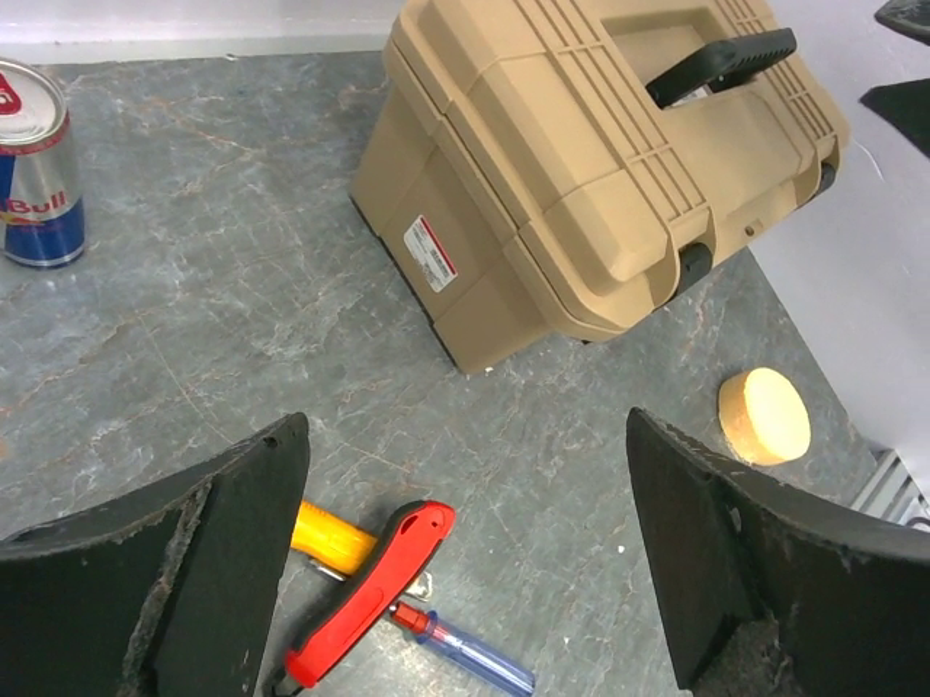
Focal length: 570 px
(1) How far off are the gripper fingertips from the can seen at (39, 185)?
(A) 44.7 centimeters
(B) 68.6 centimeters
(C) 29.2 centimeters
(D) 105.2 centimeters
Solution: C
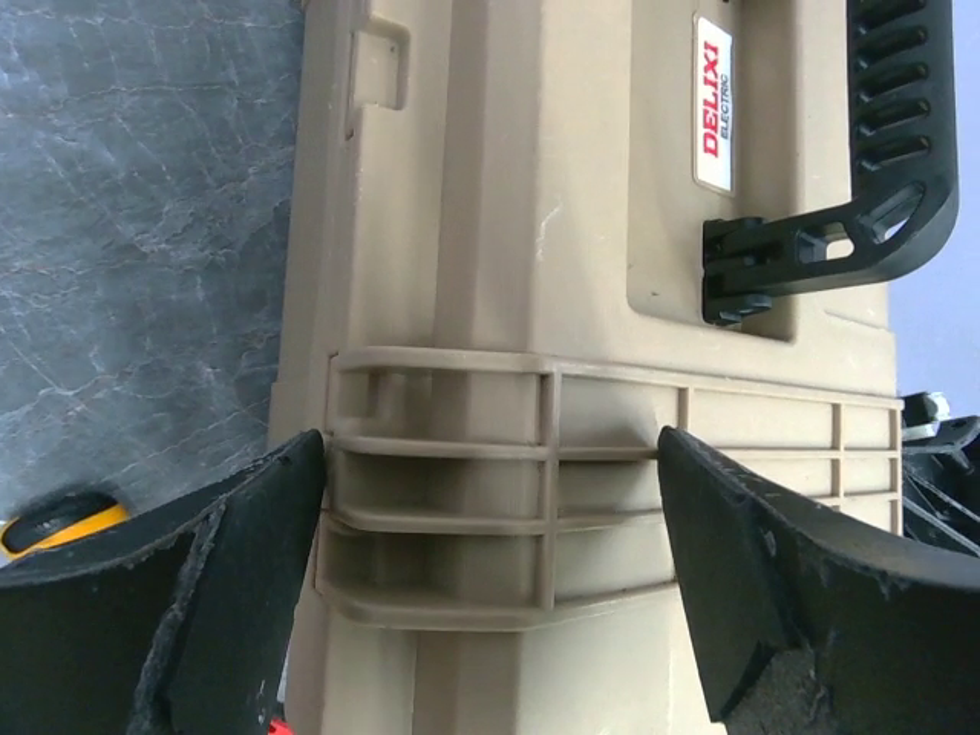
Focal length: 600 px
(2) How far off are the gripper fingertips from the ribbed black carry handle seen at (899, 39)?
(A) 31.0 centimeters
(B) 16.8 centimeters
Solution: B
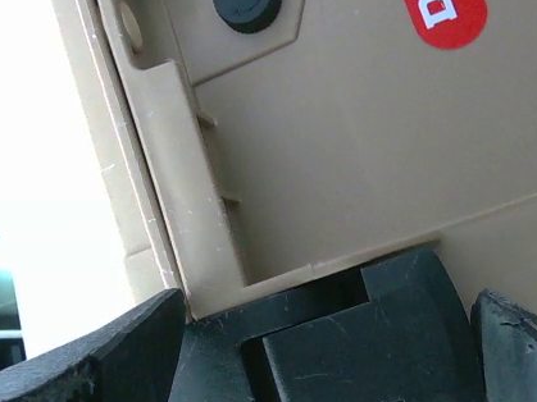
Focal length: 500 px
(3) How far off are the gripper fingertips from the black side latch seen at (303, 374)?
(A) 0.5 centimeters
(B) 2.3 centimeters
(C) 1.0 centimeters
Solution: B
